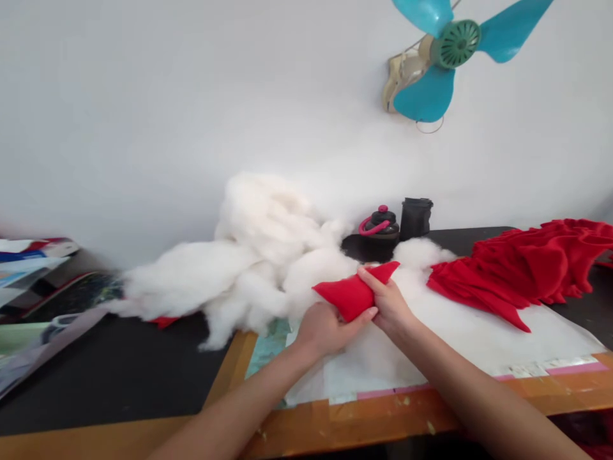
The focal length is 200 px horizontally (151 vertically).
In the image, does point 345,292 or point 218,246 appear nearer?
point 345,292

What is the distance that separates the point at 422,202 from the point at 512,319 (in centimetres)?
39.0

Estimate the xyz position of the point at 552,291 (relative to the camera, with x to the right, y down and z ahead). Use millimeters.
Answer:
(449, 151, 294)

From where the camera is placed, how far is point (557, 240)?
26.4cm

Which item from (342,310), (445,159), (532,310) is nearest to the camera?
(342,310)

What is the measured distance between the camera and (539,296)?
0.308 metres

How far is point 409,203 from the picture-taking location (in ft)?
1.779

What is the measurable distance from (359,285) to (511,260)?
1.113 ft

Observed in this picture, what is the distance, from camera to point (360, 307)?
278 mm

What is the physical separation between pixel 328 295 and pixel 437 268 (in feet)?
1.027

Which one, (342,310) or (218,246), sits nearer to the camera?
(342,310)

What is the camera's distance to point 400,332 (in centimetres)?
25.9

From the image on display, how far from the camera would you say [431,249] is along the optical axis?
1.488ft

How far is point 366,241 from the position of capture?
0.689 m

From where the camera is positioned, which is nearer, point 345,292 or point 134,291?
point 345,292

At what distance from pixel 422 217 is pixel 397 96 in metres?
0.380

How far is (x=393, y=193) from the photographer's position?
1.981 ft

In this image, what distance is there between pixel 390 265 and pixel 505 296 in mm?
261

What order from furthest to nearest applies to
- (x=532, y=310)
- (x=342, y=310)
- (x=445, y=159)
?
(x=445, y=159) > (x=532, y=310) > (x=342, y=310)

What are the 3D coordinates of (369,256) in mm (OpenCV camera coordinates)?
(225, 127, 691)

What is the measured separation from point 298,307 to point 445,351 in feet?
0.758

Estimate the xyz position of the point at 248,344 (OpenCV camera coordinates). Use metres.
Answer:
(-0.094, 0.261, 0.369)

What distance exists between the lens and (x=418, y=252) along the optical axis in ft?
1.531
